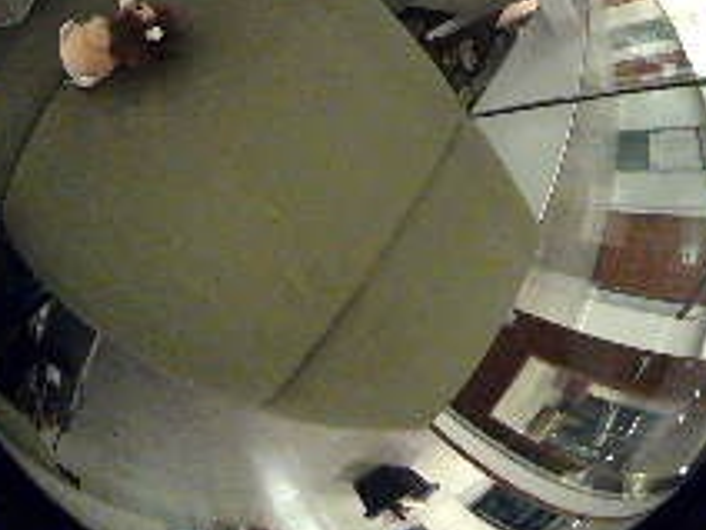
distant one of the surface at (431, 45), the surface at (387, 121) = The surface at (431, 45)
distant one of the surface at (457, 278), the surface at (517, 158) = The surface at (517, 158)
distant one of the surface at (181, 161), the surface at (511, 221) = The surface at (511, 221)
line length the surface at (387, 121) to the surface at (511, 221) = 47.1 centimetres
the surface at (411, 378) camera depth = 60.7 centimetres
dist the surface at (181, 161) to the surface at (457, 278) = 56.6 centimetres
